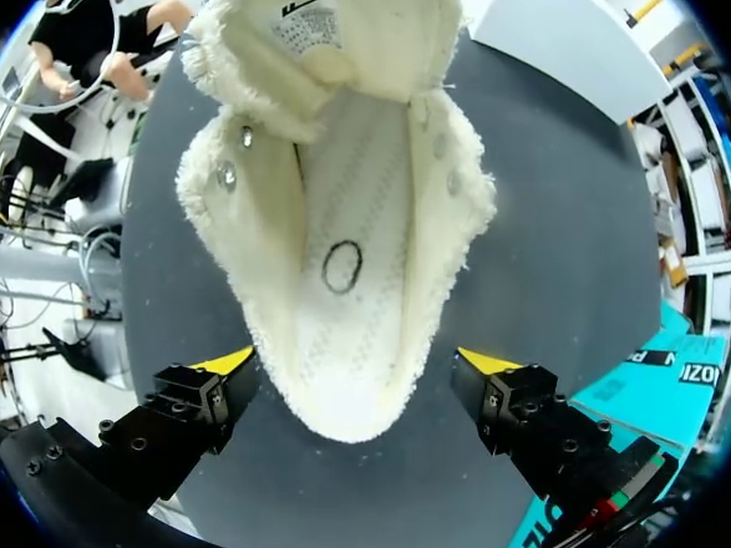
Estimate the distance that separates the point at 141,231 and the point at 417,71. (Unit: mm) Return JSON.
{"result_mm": 213}
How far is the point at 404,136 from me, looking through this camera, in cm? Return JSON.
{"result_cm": 16.5}
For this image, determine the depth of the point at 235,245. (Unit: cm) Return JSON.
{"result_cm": 8.2}
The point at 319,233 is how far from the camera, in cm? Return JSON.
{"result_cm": 15.4}
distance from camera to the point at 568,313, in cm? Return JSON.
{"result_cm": 18.0}
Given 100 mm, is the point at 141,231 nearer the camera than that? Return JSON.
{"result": false}
